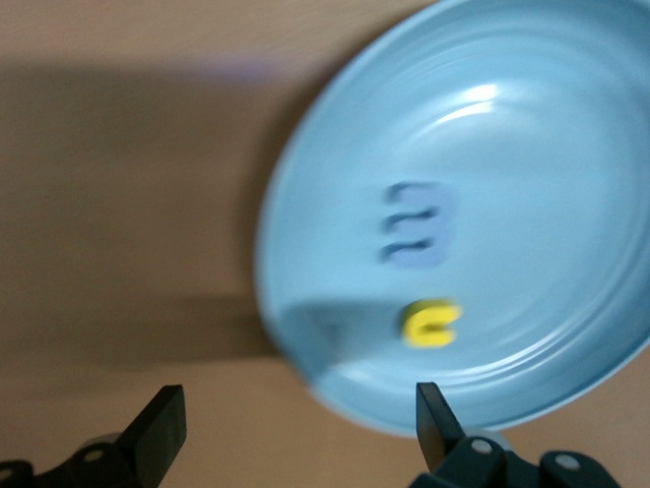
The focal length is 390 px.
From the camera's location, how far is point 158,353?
0.592ft

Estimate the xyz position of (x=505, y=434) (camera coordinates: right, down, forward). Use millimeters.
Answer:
(109, 115, 238)

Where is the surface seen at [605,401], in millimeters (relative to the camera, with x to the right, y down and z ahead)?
(171, 95, 239)

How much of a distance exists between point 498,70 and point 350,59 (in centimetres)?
5.6

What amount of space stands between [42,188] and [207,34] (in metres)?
0.08

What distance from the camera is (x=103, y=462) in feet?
0.33

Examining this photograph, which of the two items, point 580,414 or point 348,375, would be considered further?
point 580,414

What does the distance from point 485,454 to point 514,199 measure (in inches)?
4.31

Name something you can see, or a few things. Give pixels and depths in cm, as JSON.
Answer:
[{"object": "blue plate", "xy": [568, 132], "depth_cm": 16.0}]

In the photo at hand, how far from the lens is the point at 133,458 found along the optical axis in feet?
0.36

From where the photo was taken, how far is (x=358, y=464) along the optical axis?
231 millimetres

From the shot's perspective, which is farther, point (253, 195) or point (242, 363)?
point (242, 363)

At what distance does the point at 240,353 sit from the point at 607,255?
0.596 feet

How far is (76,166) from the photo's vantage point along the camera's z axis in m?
0.14

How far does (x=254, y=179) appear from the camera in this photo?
0.15 metres

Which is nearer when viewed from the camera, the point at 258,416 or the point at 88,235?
the point at 88,235

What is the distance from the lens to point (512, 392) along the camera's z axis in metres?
0.20

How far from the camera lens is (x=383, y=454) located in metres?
0.23
